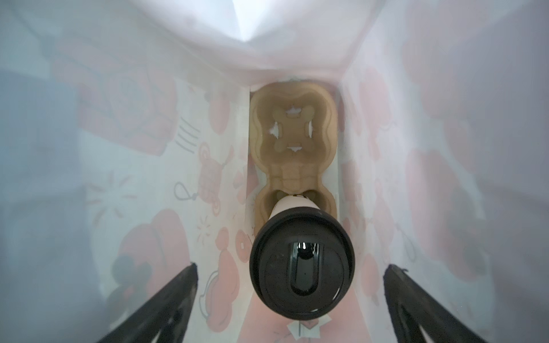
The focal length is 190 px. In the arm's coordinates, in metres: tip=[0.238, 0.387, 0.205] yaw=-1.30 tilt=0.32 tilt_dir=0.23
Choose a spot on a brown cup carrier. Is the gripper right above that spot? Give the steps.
Brown cup carrier: pixel (292, 109)
Going straight down, the gripper lands at: (286, 221)
Offset right in the picture ≈ 0.010 m
Offset up in the picture ≈ 0.098 m
Picture right, in the arm's axes = (cos(yaw), sin(yaw)) = (cos(-1.30), sin(-1.30)) = (0.267, -0.964)
Picture up, in the arm's axes = (-sin(yaw), cos(yaw)) = (0.964, 0.267)
Move = offset right · picture right + offset up · picture up = 0.010 · (0.267, -0.964) + 0.098 · (0.964, 0.267) = (0.097, 0.017) m
Target = tip + move = (0.238, 0.387) + (0.097, 0.017) = (0.335, 0.404) m
Distance to move = √(0.097² + 0.017²) = 0.098 m
Lined up (within 0.02 m)? 0.098 ≥ 0.02, so no
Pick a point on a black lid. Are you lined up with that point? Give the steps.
Black lid: pixel (302, 259)
Going straight down, the gripper lands at: (286, 221)
Offset right in the picture ≈ 0.012 m
Offset up in the picture ≈ -0.022 m
Picture right, in the arm's axes = (cos(yaw), sin(yaw)) = (cos(-1.30), sin(-1.30)) = (0.267, -0.964)
Picture up, in the arm's axes = (-sin(yaw), cos(yaw)) = (0.964, 0.267)
Move = offset right · picture right + offset up · picture up = 0.012 · (0.267, -0.964) + (-0.022) · (0.964, 0.267) = (-0.018, -0.017) m
Target = tip + move = (0.238, 0.387) + (-0.018, -0.017) = (0.220, 0.370) m
Distance to move = √((-0.018)² + (-0.017)²) = 0.025 m
Lined up (within 0.02 m)? 0.025 ≥ 0.02, so no
